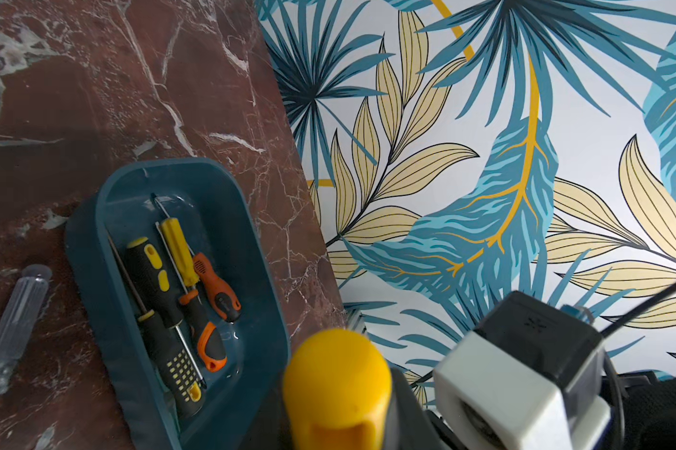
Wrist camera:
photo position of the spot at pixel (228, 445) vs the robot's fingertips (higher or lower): lower
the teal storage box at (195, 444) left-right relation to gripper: left
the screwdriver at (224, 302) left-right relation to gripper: left
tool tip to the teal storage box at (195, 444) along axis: 10.2 centimetres
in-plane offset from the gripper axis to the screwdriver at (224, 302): left: 12.5 centimetres and down: 16.9 centimetres
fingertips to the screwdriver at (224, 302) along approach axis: 20.8 centimetres
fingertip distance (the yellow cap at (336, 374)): 3.4 centimetres
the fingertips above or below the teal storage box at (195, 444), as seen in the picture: above
